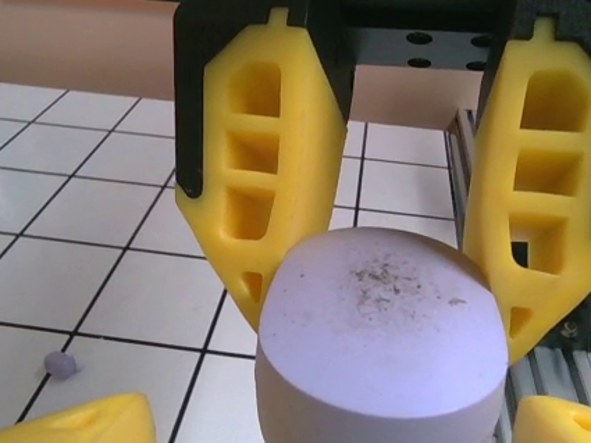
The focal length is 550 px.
**Question:** Ranking point (584, 35) and point (54, 52) by distance from the camera, which comes out farther?
**Answer:** point (54, 52)

**Question:** Camera distance of point (323, 243), in mm?
**Answer:** 106

**Question:** If I'm looking through this camera, how far away is point (588, 279), in mm?
**Answer:** 96

**Question:** Which of point (323, 154) and point (130, 429) is at the greater distance from the camera?
**Answer:** point (323, 154)

**Question:** What depth would a depth sensor at the camera report for point (43, 314), in mm?
**Answer:** 433

**Question:** Say how far point (584, 35) is from point (54, 52). In mm, please.
**Answer:** 822

